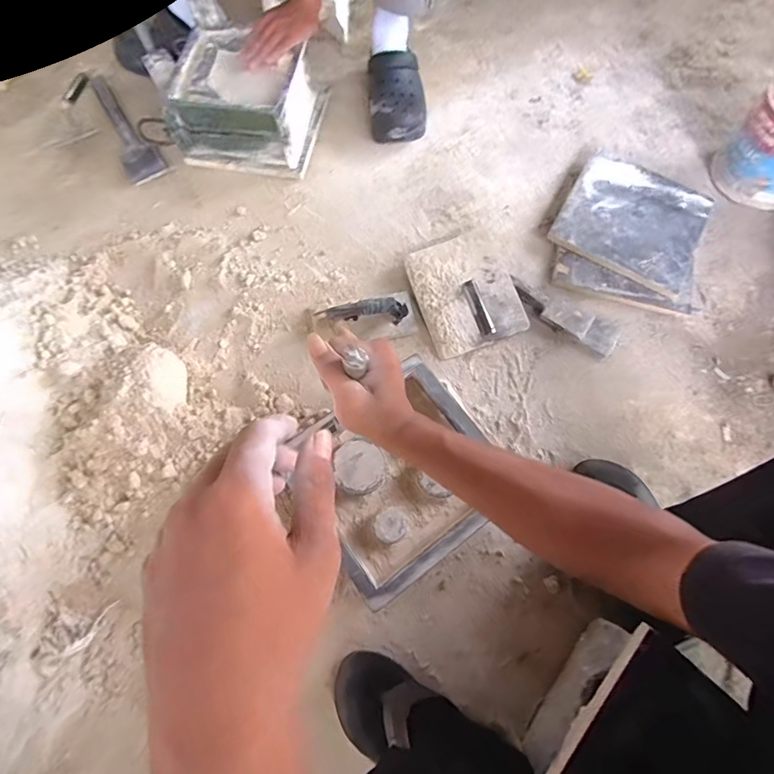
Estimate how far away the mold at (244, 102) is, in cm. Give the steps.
Endpoints: (163, 98), (328, 98)
Actual size ≈ 32.1 cm
Apparent size = 328 - 163 = 165 px
Focal length ≈ 450 px
Depth = focal length × actual size / apparent size = 450 × 32.1 / 165 = 87.5 cm
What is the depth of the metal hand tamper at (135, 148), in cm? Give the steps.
Endpoints: (93, 76), (151, 180)
Actual size ≈ 25.4 cm
Apparent size = √((151 - 93)² + (180 - 76)²) = 119 px
Depth = focal length × actual size / apparent size = 450 × 25.4 / 119 = 96.1 cm
